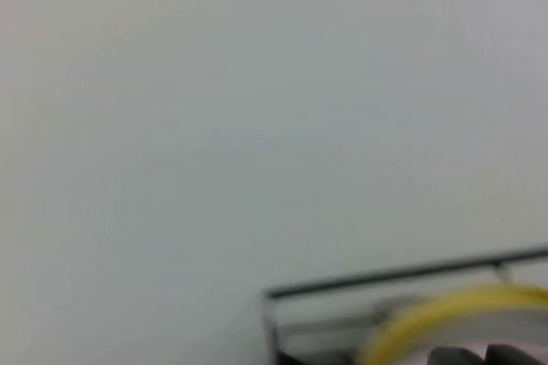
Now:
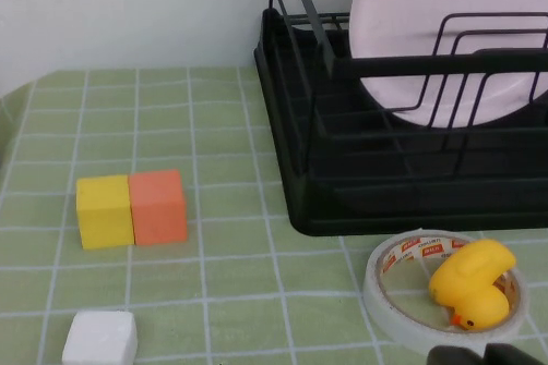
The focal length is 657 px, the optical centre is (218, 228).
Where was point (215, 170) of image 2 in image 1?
out of view
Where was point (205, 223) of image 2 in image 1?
out of view
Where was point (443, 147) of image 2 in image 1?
out of view
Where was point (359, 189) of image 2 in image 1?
out of view
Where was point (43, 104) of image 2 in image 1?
out of view
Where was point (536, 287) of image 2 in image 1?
out of view
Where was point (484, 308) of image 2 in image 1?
out of view
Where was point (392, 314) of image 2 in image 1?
out of view
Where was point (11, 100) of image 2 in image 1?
out of view
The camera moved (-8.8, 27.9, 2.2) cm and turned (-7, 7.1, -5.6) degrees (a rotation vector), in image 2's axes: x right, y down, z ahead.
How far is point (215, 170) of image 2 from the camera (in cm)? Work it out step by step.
Match in image 1: out of view, so can't triangulate
Estimated depth ≈ 53.2 cm
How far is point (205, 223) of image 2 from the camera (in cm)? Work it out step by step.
Match in image 1: out of view, so can't triangulate
Estimated depth ≈ 47.9 cm
